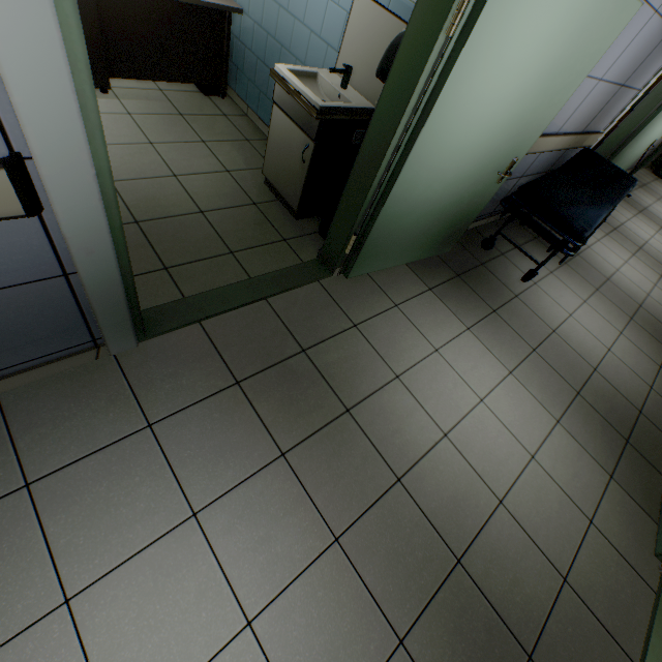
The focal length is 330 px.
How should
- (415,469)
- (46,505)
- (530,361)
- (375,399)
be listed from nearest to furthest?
(46,505), (415,469), (375,399), (530,361)

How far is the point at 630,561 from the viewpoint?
2141 millimetres

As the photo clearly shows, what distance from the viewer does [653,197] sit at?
8047 mm

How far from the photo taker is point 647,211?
7113mm

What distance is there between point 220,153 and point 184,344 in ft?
7.47

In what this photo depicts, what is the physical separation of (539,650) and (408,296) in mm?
2346

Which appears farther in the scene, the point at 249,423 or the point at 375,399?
the point at 375,399

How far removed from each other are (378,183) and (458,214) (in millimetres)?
1144

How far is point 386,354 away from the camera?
2.49 m

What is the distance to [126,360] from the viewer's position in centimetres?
186

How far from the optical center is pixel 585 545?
6.90 ft

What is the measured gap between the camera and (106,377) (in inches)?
70.0

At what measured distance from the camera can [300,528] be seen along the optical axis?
5.44 feet

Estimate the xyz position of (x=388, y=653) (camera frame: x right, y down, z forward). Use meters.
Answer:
(0.26, 1.45, 1.49)

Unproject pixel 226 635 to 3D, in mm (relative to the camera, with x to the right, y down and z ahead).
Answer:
(-430, 1247, 1355)

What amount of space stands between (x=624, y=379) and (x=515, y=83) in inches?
117

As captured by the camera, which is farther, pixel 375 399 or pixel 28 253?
pixel 375 399

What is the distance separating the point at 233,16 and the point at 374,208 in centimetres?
310

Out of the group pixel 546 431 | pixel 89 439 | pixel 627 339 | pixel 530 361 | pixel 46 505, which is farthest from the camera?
pixel 627 339

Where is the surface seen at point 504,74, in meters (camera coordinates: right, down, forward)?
(0.97, -1.44, 1.86)

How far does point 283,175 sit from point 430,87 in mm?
1515

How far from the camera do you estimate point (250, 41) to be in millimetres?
3467

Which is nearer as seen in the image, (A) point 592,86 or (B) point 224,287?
(B) point 224,287
